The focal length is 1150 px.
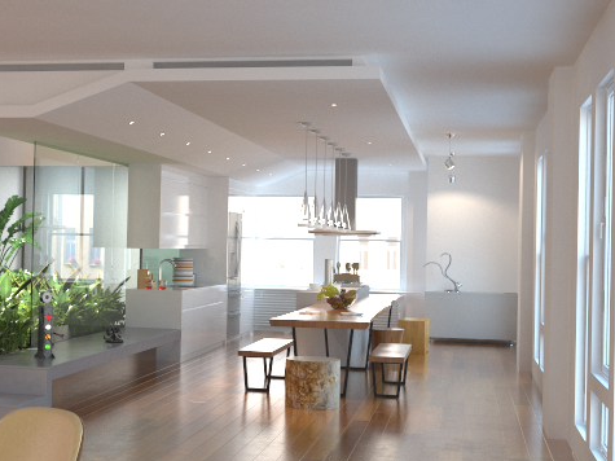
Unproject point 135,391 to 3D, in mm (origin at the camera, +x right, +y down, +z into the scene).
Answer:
(-1564, 1466, 10342)

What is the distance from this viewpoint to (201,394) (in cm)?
1032

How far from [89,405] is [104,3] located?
4.09 metres

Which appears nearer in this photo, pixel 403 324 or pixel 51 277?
pixel 51 277

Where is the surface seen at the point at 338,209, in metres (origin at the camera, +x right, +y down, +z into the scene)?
(0.36, -0.25, 13.74)

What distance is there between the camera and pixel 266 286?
18216mm

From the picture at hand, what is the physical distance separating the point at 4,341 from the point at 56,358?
2.32 feet

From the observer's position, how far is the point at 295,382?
963 centimetres

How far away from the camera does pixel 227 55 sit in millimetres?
8135

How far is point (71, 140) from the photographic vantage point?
33.6ft

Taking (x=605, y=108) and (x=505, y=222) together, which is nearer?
(x=605, y=108)

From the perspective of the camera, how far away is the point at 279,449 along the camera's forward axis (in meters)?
7.66

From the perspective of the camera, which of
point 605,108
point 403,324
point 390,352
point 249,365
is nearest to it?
point 605,108

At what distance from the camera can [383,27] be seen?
708 centimetres

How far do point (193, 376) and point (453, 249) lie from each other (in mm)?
6547

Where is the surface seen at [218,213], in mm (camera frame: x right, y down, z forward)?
(-1221, -238, 15607)

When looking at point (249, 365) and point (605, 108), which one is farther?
point (249, 365)

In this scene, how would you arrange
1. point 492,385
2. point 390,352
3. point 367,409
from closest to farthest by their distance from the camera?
point 367,409
point 390,352
point 492,385

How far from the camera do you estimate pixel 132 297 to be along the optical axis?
1318 cm

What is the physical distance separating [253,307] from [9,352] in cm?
802

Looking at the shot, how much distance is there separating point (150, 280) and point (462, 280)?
5603 mm

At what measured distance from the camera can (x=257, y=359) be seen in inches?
535

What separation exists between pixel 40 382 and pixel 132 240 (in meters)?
4.51
